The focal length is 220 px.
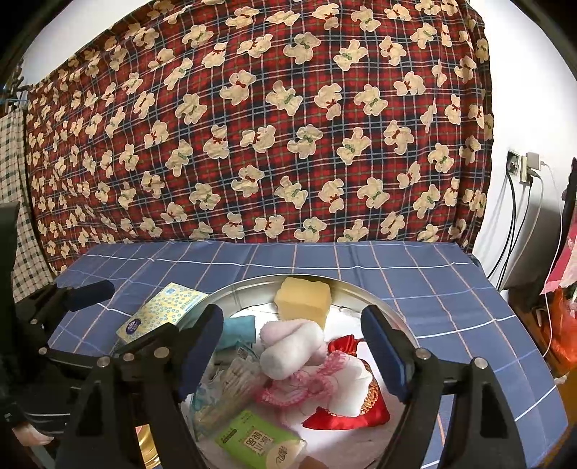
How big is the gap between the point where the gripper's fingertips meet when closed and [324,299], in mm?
144

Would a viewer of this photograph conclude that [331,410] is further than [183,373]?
Yes

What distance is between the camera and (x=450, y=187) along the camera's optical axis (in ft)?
1.44

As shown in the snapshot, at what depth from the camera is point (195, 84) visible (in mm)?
339

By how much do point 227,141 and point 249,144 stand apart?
0.154ft

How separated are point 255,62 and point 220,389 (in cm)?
51.9

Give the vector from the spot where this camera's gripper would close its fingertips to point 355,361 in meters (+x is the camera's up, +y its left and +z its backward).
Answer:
(-0.058, -0.053, -0.033)

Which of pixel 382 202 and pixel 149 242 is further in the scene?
pixel 149 242

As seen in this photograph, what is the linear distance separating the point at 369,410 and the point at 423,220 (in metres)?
0.47

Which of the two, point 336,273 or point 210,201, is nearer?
point 336,273

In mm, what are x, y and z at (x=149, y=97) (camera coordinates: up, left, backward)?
(350, 329, -346)

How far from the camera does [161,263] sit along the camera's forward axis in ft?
1.50

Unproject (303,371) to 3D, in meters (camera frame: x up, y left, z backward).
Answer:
(-0.111, -0.011, -0.179)

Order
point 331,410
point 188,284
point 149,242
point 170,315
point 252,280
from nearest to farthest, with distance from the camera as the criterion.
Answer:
1. point 331,410
2. point 170,315
3. point 252,280
4. point 188,284
5. point 149,242

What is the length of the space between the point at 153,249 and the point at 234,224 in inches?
9.57

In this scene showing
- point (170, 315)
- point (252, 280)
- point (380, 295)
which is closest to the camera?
point (170, 315)

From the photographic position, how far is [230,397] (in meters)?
0.17

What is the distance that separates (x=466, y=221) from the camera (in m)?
0.45

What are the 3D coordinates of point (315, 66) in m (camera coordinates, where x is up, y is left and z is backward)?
(0.366, -0.048, -0.333)

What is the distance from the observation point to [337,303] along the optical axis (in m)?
0.31

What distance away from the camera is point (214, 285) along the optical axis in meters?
0.40

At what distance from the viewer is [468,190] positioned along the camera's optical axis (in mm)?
410

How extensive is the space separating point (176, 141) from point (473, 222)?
0.76m

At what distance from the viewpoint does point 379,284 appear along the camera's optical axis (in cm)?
38.3

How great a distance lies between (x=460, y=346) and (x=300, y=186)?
0.44m

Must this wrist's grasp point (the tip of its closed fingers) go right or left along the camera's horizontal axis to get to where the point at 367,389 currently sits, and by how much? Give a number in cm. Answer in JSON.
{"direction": "right", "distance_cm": 6.0}

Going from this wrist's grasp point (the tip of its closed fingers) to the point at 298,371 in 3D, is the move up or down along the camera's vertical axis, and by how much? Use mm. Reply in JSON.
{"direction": "down", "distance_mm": 75}
